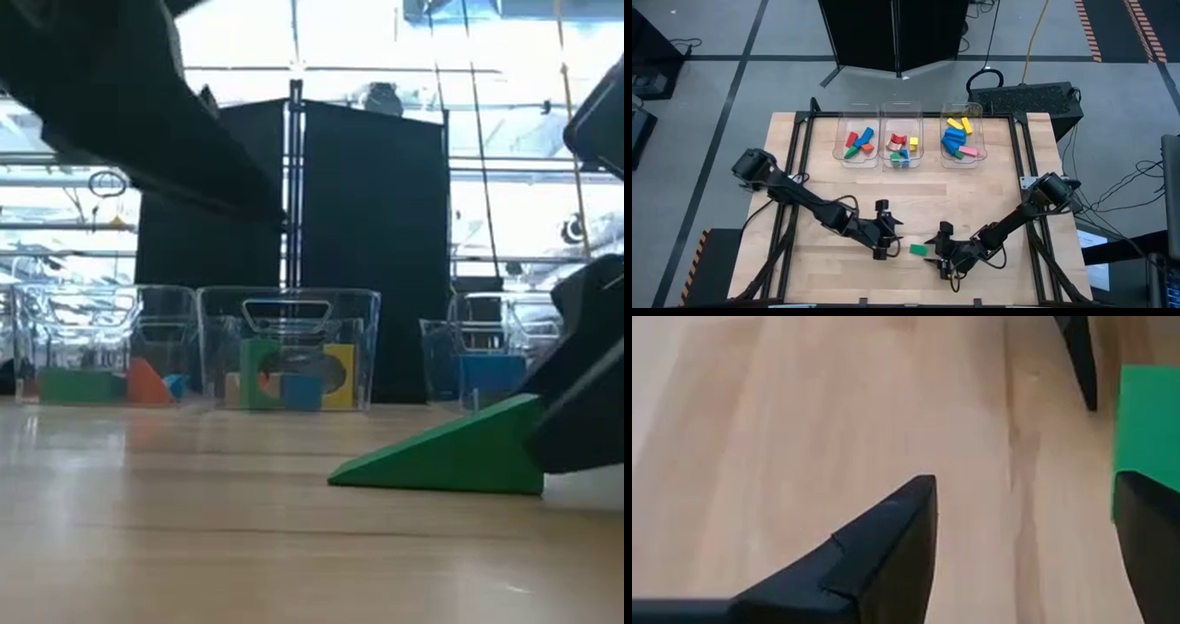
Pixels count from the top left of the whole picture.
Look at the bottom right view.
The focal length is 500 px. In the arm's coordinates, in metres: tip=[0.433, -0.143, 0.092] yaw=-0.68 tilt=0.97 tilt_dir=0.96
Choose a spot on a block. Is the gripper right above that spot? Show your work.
Block: pixel (1156, 423)
Where the gripper would land: (1032, 617)
Offset right in the image ≈ 0.054 m
Offset up in the image ≈ 0.067 m
Image right, in the arm's axes = (cos(yaw), sin(yaw)) = (cos(-0.68), sin(-0.68)) = (0.778, -0.629)
Image up, in the arm's axes = (-sin(yaw), cos(yaw)) = (0.629, 0.778)
Move = offset right × image right + offset up × image up = 0.054 × (0.778, -0.629) + 0.067 × (0.629, 0.778) = (0.084, 0.018) m
Goal = tip + move = (0.433, -0.143) + (0.084, 0.018) = (0.517, -0.125) m
Distance to move = √(0.084² + 0.018²) = 0.086 m
Lined up (within 0.02 m)? 0.086 ≥ 0.02, so no
